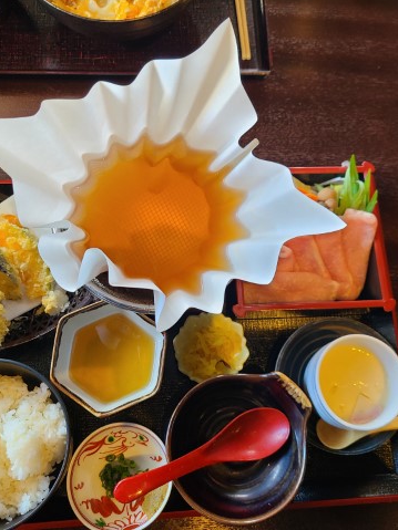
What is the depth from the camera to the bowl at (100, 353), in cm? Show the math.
Edges: (51, 360), (164, 360)
Real size across the line of sight ~ 10.3 cm
Apparent size = 164 - 51 = 113 px
Focal length ~ 530 px
Distance from the camera = focal length * real size / apparent size = 530 * 10.3 / 113 = 48.3 cm
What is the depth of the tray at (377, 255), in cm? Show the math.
Edges: (235, 282), (391, 282)
Real size across the line of sight ~ 15.3 cm
Apparent size = 391 - 235 = 156 px
Distance from the camera = focal length * real size / apparent size = 530 * 15.3 / 156 = 52.0 cm
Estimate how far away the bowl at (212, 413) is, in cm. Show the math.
Edges: (238, 374), (238, 525)
Real size across the line of sight ~ 13.1 cm
Apparent size = 525 - 374 = 151 px
Distance from the camera = focal length * real size / apparent size = 530 * 13.1 / 151 = 46.0 cm
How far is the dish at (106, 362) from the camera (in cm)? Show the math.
Edges: (51, 359), (164, 359)
Real size across the line of sight ~ 10.3 cm
Apparent size = 164 - 51 = 113 px
Distance from the camera = focal length * real size / apparent size = 530 * 10.3 / 113 = 48.3 cm
